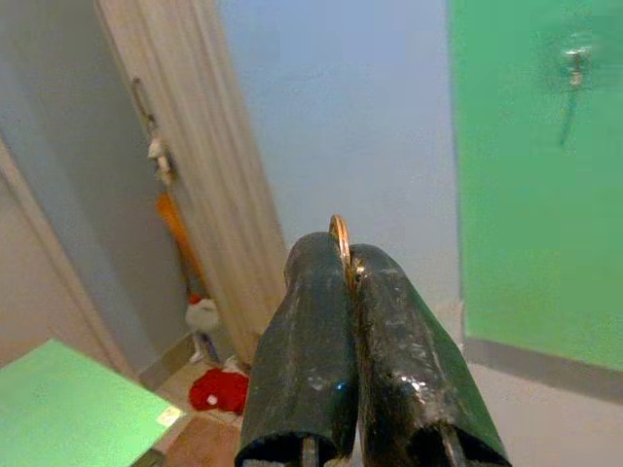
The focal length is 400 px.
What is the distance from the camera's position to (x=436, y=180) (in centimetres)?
43.3

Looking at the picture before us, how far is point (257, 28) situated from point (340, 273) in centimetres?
47.6

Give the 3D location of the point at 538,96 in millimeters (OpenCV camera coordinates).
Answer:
(202, -119, 340)

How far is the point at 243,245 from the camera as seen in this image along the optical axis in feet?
2.993

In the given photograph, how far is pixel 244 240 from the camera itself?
2.959 feet

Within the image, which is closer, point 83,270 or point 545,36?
point 545,36

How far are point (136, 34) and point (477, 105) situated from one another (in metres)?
0.727

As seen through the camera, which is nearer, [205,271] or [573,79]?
[573,79]

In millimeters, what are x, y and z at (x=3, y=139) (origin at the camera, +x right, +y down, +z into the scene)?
(-723, -220, 920)

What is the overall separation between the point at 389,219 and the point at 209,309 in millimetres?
803

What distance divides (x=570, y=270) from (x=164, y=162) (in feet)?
2.639

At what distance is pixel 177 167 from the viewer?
2.983ft

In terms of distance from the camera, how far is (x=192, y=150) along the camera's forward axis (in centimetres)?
86.0

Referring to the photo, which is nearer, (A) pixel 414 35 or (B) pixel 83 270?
(A) pixel 414 35

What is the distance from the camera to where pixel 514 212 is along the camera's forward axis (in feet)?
1.313

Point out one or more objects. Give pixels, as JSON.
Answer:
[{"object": "brass key ring", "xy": [340, 230]}]

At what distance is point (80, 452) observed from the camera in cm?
46.3

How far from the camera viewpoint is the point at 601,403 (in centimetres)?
46.8
